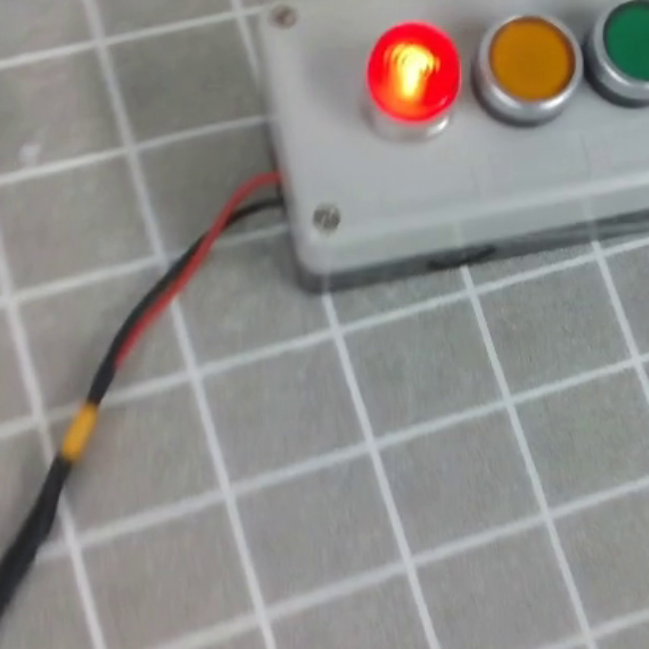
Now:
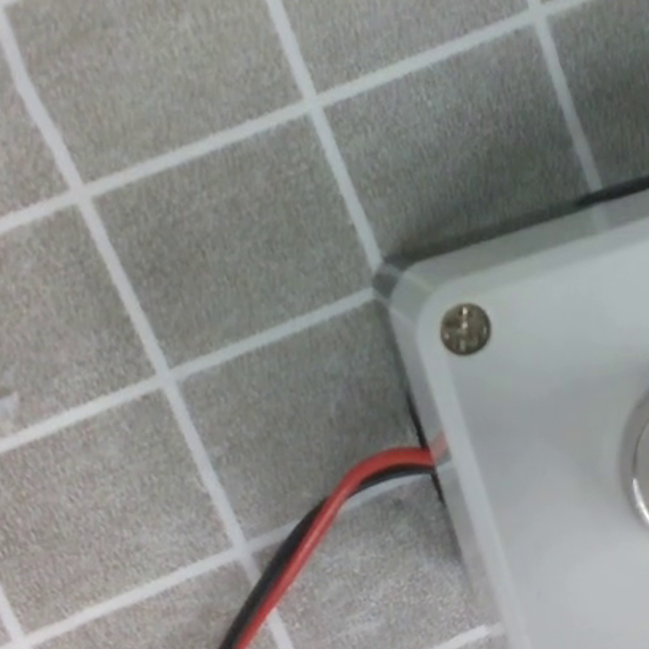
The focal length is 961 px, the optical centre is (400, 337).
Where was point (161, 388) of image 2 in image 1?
[126, 154]
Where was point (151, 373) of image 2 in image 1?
[122, 144]
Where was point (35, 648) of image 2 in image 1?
[17, 303]
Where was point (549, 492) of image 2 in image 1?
[317, 103]
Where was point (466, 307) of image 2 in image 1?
[282, 6]
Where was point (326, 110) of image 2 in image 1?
[246, 17]
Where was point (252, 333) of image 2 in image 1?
[187, 130]
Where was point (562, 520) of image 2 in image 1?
[323, 119]
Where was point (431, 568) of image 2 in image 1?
[282, 292]
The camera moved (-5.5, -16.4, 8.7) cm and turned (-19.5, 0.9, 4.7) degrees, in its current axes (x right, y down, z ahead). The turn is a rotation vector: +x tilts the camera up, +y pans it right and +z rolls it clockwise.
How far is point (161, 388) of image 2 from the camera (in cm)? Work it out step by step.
In image 1: (126, 154)
Lens distortion: small
With the camera's turn undone = (126, 154) rotated by (19.5, -0.9, -4.7) degrees = (41, -197)
Shift in y = -197 - 388 = -585 px
Pixels from centre = -197 - 337 = -534 px
Depth = (focal length · move down - pixels from centre · move ahead) / shift = (961 · (-16.4) - (-534) · 8.7) / (-585) = (-15760.4 - (-4645.8)) / (-585) = -11114.6 / (-585) = 19.0 cm
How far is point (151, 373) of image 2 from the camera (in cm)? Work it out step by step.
In image 1: (122, 144)
Lens distortion: small
With the camera's turn undone = (122, 144) rotated by (19.5, -0.9, -4.7) degrees = (34, -209)
Shift in y = -209 - 373 = -582 px
Pixels from centre = -209 - 337 = -546 px
Depth = (focal length · move down - pixels from centre · move ahead) / shift = (961 · (-16.4) - (-546) · 8.7) / (-582) = (-15760.4 - (-4750.2)) / (-582) = -11010.2 / (-582) = 18.9 cm
